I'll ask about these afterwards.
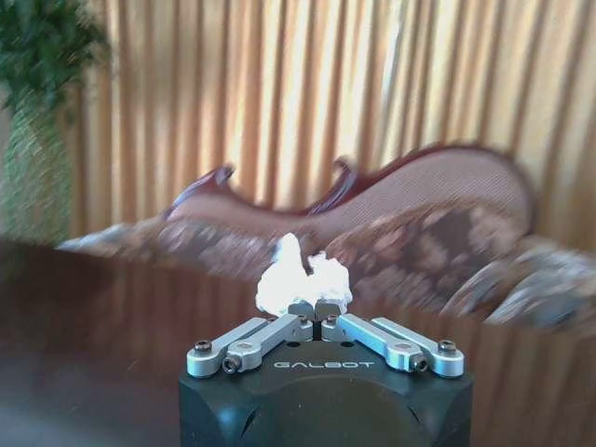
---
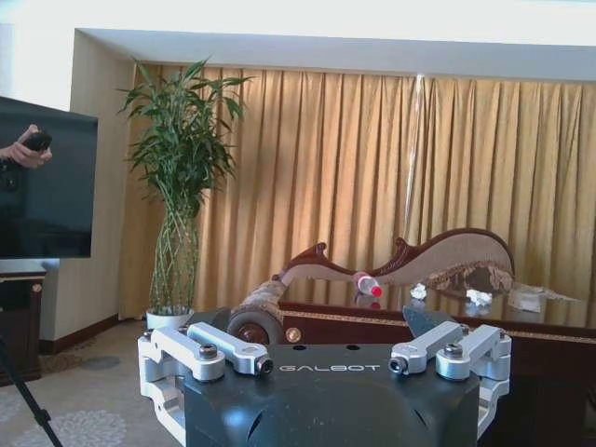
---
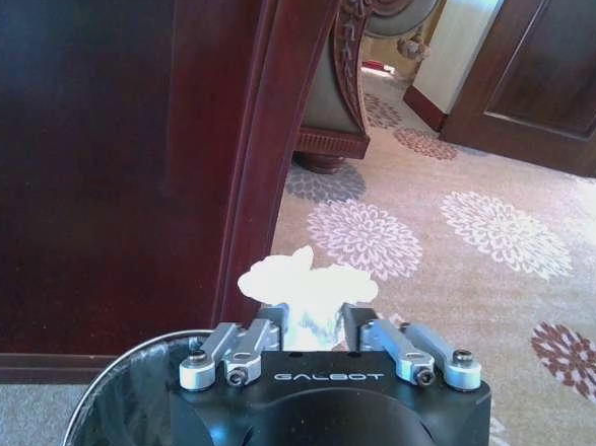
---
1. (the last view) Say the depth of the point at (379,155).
5.1 feet
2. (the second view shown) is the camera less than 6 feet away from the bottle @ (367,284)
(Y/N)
Y
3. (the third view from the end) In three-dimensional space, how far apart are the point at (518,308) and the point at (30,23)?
7.2 feet
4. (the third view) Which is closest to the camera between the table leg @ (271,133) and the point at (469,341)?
the table leg @ (271,133)
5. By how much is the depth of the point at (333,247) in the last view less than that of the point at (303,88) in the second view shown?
7.2 feet
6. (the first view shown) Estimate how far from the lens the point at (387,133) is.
6.7 feet
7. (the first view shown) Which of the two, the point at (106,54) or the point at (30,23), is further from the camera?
the point at (106,54)
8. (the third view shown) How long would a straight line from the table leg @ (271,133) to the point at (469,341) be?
2.2 feet
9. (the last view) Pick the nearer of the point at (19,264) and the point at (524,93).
the point at (19,264)
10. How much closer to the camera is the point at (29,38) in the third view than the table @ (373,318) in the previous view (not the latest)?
2.3 feet
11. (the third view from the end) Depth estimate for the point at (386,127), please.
6.7 feet
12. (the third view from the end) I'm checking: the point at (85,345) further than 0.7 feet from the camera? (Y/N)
Y
